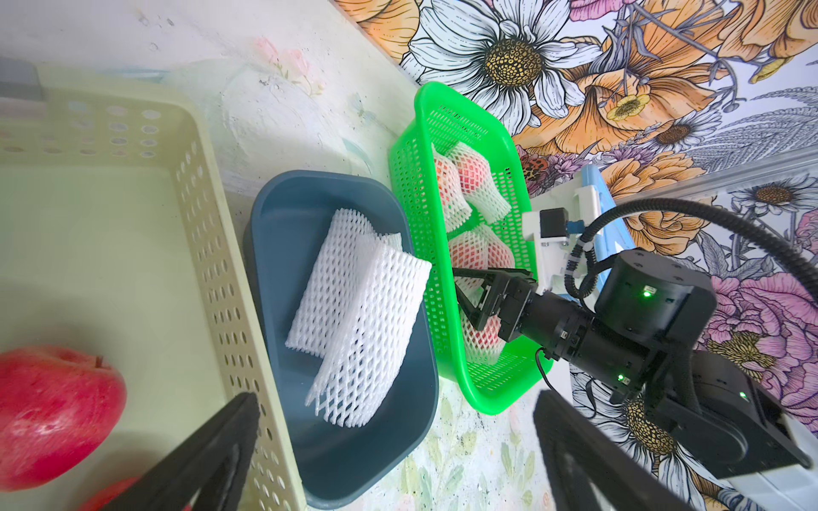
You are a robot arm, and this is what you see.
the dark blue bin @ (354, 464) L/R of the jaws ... left
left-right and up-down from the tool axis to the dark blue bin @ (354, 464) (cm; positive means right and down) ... [-3.9, 17.8]
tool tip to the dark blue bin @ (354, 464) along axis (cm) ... 7.7
